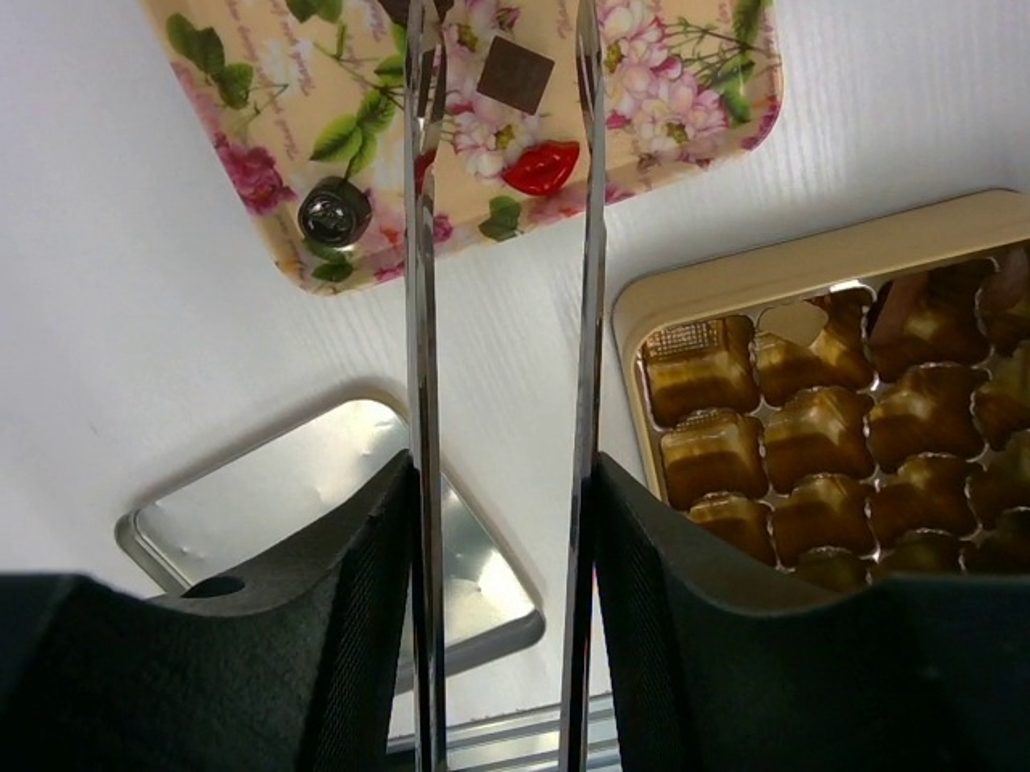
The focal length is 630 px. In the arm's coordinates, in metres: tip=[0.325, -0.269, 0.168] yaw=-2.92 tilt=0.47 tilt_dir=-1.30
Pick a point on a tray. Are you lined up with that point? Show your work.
Tray: at (292, 81)
Where the gripper would land: (513, 298)
Offset right in the picture ≈ -0.087 m
Offset up in the picture ≈ 0.089 m
Picture right, in the arm's axes = (cos(yaw), sin(yaw)) = (cos(-2.92), sin(-2.92)) = (-0.976, -0.220)
Picture up, in the arm's axes = (-sin(yaw), cos(yaw)) = (0.220, -0.976)
Move = offset right · picture right + offset up · picture up = -0.087 · (-0.976, -0.220) + 0.089 · (0.220, -0.976) = (0.104, -0.068) m
Target = tip + move = (0.325, -0.269) + (0.104, -0.068) = (0.429, -0.337) m
Distance to move = √(0.104² + (-0.068)²) = 0.124 m
Lined up (within 0.02 m)? 0.124 ≥ 0.02, so no
